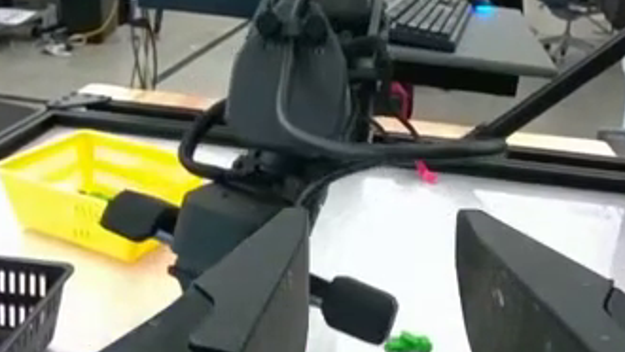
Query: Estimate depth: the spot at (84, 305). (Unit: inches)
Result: approx. 18.0in
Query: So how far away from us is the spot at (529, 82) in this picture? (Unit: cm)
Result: approx. 98.4cm
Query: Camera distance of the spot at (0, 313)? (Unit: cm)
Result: approx. 41.5cm
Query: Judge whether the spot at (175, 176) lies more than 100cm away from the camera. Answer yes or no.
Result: no
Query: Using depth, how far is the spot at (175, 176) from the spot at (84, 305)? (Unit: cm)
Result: approx. 15.7cm
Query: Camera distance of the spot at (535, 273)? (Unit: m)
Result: approx. 0.080m
